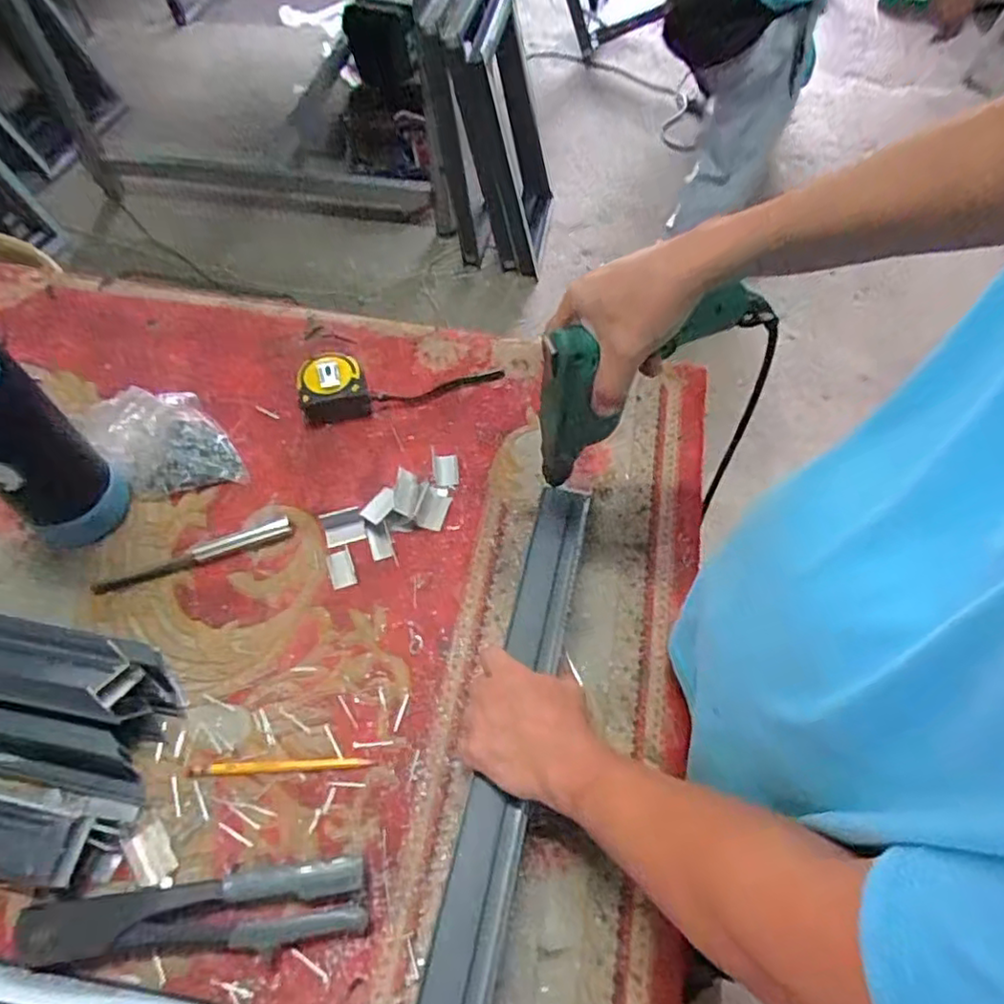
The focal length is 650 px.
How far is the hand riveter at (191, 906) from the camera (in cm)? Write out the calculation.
Endpoints: (15, 949), (366, 892)
Real size ≈ 26.8 cm
Size in pixels = √((366 − 15)² + (949 − 892)²) = 356 px
Distance from the camera = focal length × real size / size in pixels = 650 × 26.8 / 356 = 48.9 cm
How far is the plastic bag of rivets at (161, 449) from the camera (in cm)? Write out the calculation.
Endpoints: (76, 418), (246, 477)
Real size ≈ 18.8 cm
Size in pixels = √((246 − 76)² + (477 − 418)²) = 180 px
Distance from the camera = focal length × real size / size in pixels = 650 × 18.8 / 180 = 67.9 cm
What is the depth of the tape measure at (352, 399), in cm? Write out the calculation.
Endpoints: (302, 412), (504, 370)
Real size ≈ 24.1 cm
Size in pixels = √((504 − 302)² + (412 − 370)²) = 206 px
Distance from the camera = focal length × real size / size in pixels = 650 × 24.1 / 206 = 76.0 cm
